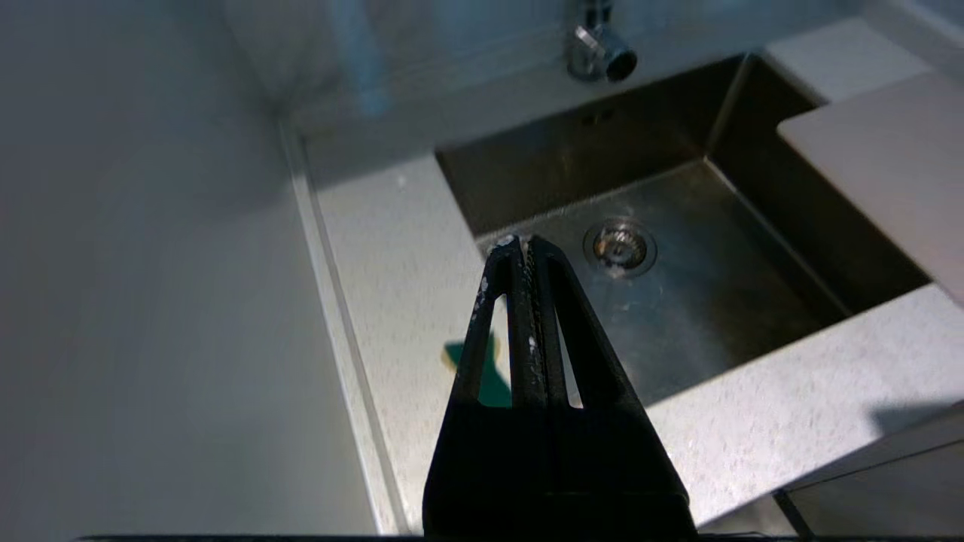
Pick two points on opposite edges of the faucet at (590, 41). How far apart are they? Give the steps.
Physical span ≈ 7.1 cm
Opposite edges: (567, 41), (622, 41)
Apparent span = 622 − 567 = 55 px
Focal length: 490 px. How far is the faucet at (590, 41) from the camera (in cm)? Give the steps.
Depth = focal length × physical span ÷ apparent span = 490 × 7.1 ÷ 55 = 63.3 cm
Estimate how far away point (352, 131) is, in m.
0.638
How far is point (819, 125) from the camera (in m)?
0.607
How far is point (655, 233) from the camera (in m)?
0.808
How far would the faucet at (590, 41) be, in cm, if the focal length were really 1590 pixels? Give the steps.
Depth = focal length × physical span ÷ apparent span = 1590 × 7.1 ÷ 55 = 205.3 cm
